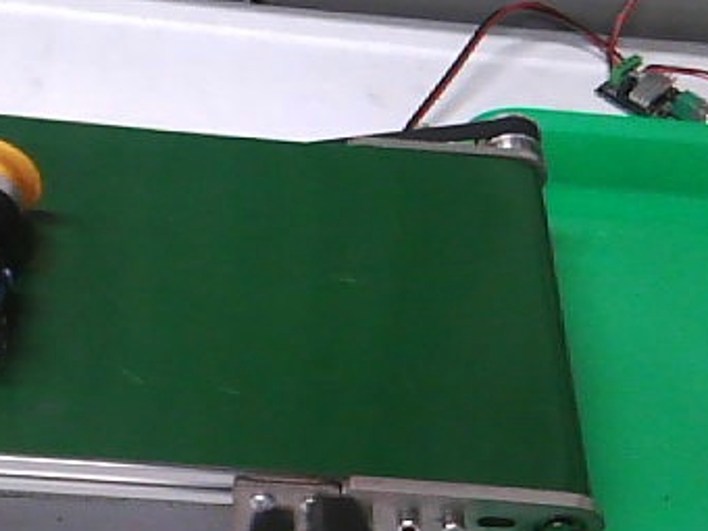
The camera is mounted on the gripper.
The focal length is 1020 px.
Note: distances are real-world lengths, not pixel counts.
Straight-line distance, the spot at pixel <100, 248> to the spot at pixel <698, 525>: 24 cm.
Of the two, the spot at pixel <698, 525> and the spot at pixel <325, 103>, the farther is the spot at pixel <325, 103>.
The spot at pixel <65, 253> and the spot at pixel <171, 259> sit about 4 cm from each other.
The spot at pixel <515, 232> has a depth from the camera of 38 cm.
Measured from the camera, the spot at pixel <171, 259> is 36 cm away.
